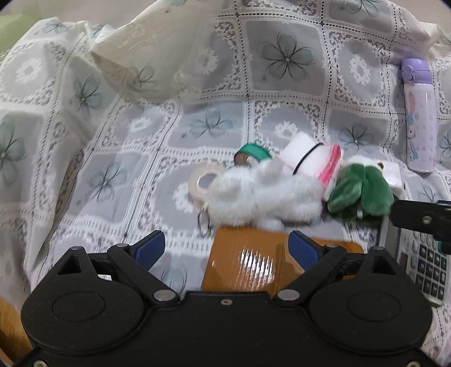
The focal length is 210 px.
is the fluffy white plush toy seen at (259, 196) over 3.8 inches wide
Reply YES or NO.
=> NO
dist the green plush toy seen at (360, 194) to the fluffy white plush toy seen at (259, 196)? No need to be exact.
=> approx. 4 inches
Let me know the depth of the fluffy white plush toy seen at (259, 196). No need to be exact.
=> approx. 7 inches
